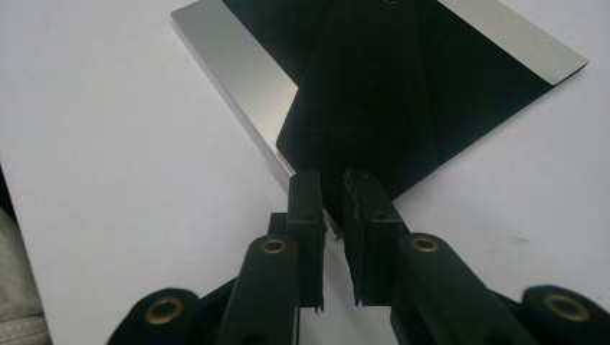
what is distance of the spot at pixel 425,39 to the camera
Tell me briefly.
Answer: It's 17.1 centimeters away.
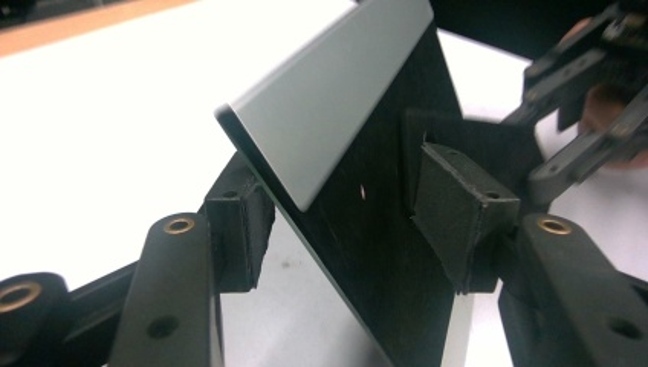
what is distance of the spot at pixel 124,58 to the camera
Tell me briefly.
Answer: It's 29.8 centimeters away.
